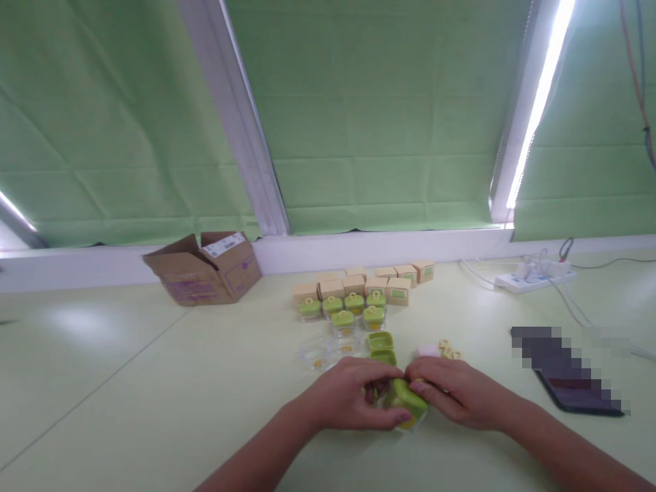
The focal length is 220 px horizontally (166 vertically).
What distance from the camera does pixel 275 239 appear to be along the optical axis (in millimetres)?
784

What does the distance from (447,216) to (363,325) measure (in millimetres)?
579

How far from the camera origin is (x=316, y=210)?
0.785m

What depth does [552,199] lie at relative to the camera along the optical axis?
54.5cm

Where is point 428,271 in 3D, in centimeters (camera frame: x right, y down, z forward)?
(27.5, 9.2, 57.0)

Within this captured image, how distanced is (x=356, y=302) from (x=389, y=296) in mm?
79

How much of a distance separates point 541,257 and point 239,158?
88.4cm

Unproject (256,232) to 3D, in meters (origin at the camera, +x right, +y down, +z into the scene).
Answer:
(-0.242, -0.061, 0.858)

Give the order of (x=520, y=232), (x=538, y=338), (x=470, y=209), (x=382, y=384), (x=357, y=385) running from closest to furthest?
1. (x=357, y=385)
2. (x=382, y=384)
3. (x=538, y=338)
4. (x=520, y=232)
5. (x=470, y=209)

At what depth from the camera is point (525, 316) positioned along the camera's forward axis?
402 millimetres

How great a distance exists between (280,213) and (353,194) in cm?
24.8

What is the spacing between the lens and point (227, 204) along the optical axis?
837 mm

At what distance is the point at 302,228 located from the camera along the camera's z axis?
2.715ft

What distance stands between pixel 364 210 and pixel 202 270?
0.505m

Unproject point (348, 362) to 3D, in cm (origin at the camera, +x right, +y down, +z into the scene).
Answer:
(2.5, 18.7, 26.6)

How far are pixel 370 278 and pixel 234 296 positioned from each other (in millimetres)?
363

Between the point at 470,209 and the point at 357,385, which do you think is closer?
the point at 357,385

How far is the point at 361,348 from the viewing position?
393 mm

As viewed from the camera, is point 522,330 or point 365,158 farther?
point 365,158

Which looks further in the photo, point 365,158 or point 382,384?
point 365,158

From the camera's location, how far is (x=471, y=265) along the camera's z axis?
24.33 inches

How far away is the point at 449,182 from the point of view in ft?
2.259

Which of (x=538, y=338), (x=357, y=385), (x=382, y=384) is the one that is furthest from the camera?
(x=538, y=338)
